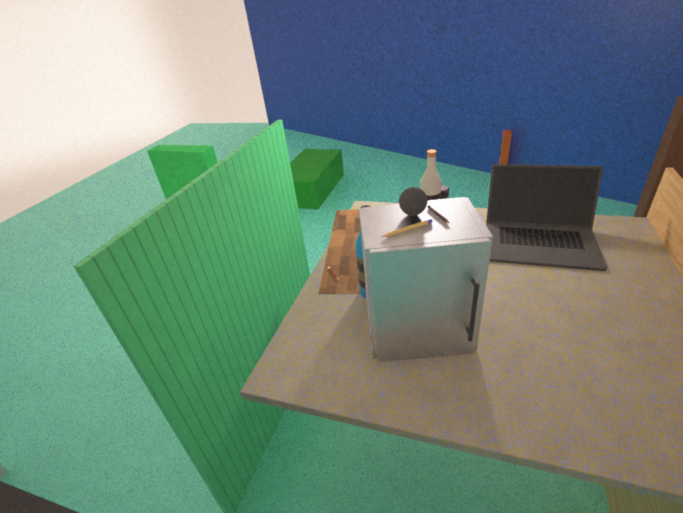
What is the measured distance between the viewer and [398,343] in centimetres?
98.4

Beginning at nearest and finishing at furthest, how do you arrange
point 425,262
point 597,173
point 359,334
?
point 425,262, point 359,334, point 597,173

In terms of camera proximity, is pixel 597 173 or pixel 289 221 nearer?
pixel 597 173

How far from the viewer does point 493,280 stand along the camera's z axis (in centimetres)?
124.5

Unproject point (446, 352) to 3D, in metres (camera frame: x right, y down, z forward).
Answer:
(0.268, 0.246, 1.009)

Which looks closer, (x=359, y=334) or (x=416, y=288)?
(x=416, y=288)

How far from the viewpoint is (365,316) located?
1167mm

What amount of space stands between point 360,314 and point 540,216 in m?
0.786

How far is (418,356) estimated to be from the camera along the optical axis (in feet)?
3.324

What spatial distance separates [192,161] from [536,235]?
2.154 m

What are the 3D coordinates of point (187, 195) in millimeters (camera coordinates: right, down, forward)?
(-459, -182, 1173)

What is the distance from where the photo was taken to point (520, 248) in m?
1.347

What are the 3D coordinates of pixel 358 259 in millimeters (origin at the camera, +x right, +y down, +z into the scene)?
(49, 9, 1162)

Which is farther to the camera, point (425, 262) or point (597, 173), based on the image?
point (597, 173)

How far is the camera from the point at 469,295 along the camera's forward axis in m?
0.900

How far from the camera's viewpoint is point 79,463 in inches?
74.10

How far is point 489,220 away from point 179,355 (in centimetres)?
118.2

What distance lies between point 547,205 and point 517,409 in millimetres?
832

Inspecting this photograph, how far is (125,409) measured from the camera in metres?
2.108

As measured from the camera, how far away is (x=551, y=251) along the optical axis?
1.314 metres

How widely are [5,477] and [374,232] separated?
2.220 m

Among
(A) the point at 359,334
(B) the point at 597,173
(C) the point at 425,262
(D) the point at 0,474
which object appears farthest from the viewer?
(D) the point at 0,474

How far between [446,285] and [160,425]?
5.914 feet
